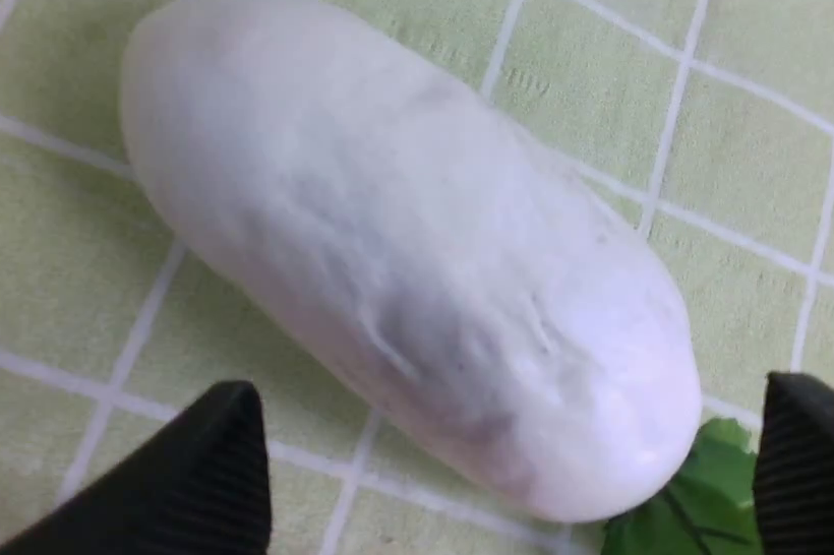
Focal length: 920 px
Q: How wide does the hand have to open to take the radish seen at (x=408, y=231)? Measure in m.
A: 0.053m
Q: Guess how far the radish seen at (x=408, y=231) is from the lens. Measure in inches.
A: 5.7in
